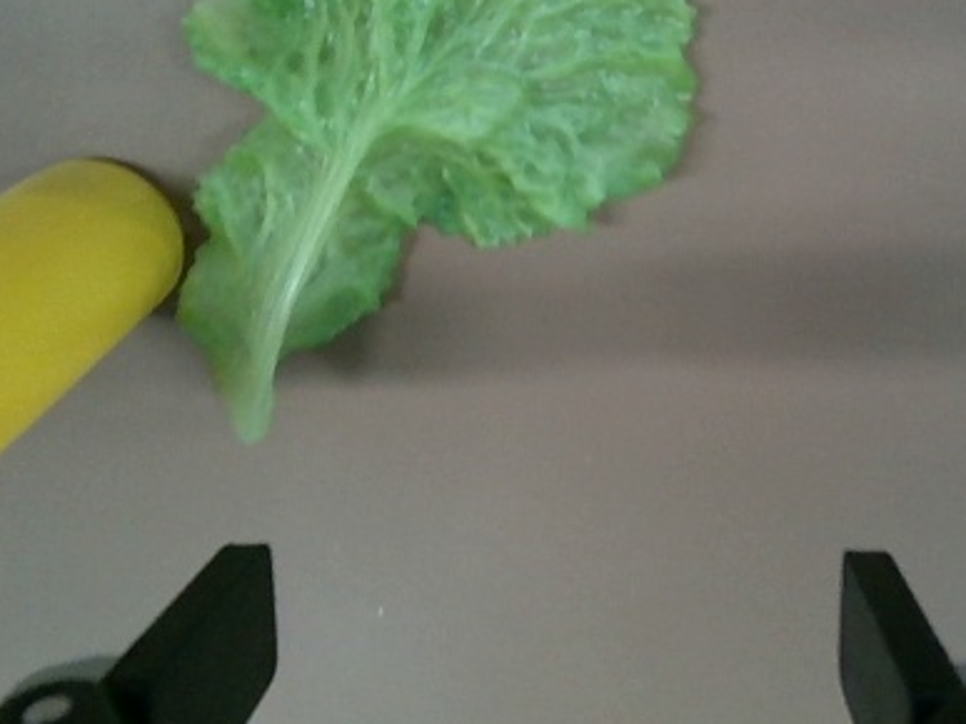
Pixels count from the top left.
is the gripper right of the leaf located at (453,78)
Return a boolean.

True

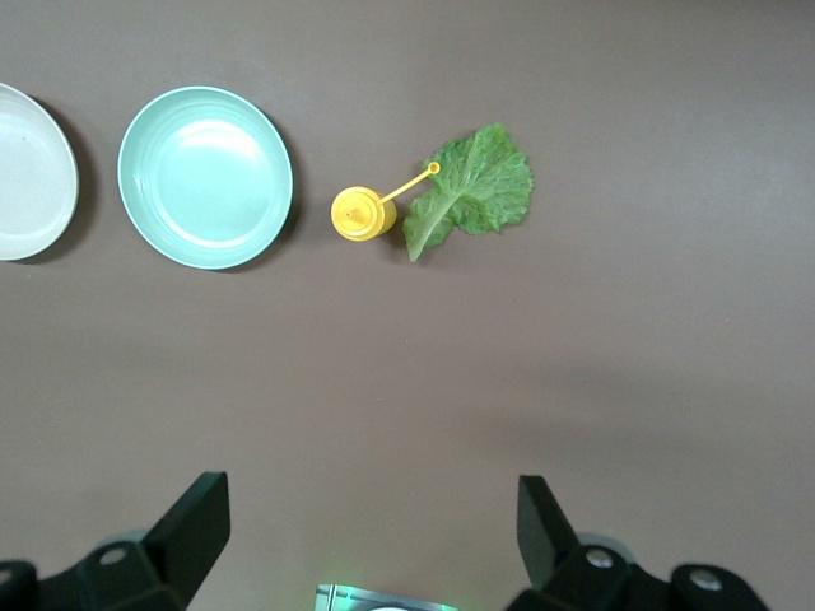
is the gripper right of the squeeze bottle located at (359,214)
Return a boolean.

True

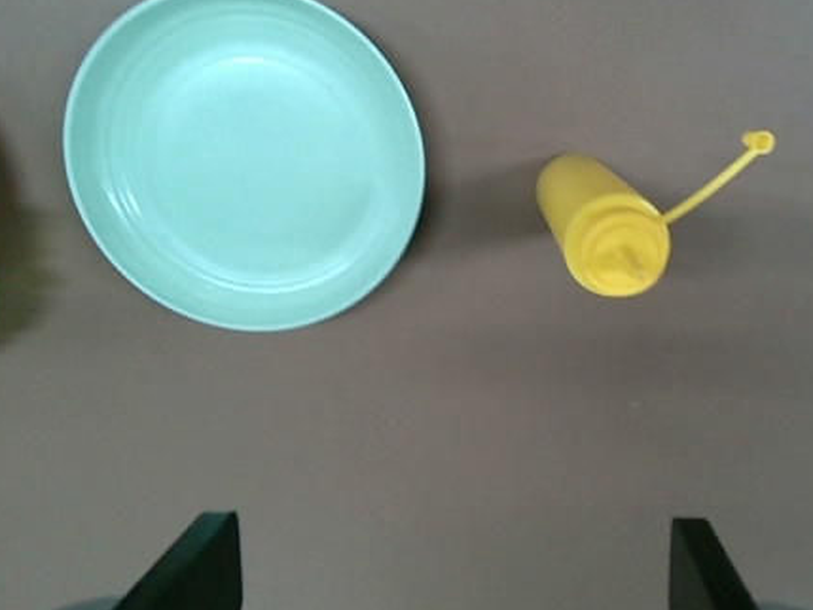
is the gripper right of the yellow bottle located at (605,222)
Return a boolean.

False

